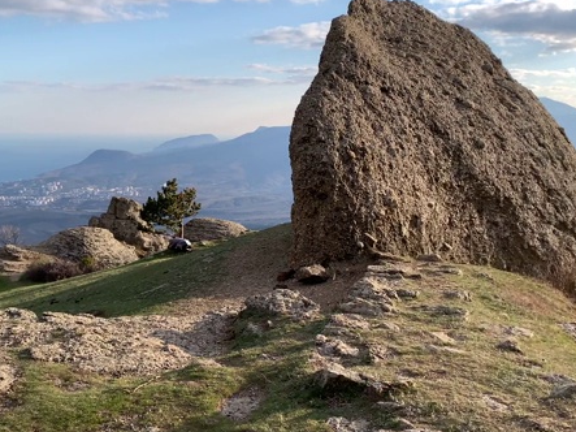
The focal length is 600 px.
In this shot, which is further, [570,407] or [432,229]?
[432,229]

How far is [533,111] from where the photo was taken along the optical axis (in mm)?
29888

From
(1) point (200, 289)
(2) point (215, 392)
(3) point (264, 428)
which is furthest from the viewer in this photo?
(1) point (200, 289)

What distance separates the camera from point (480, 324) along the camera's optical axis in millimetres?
14468

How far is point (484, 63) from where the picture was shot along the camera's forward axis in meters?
31.1

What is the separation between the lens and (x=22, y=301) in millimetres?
27246

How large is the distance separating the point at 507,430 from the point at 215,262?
18.0m

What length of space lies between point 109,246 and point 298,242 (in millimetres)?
28648

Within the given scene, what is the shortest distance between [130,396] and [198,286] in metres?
12.0

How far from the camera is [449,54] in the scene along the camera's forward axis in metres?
30.0

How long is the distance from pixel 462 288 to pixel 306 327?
614 centimetres

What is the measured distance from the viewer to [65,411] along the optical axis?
912 cm

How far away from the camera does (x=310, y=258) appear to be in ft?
68.9

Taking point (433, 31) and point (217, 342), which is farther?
point (433, 31)

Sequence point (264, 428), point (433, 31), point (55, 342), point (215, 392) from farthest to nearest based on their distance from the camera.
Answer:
point (433, 31)
point (55, 342)
point (215, 392)
point (264, 428)

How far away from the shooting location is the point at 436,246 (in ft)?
74.0

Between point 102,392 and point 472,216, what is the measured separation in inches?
697

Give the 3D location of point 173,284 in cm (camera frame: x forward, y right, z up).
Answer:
(2303, -446, -266)

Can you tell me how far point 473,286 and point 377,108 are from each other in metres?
9.10

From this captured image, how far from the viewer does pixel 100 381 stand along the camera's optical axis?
10.8 metres

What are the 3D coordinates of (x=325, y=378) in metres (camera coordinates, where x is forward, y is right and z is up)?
(9.78, 0.61, -2.65)

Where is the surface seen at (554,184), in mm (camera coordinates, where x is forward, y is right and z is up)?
(26378, 11546, 1381)

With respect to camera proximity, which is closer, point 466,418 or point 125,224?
point 466,418
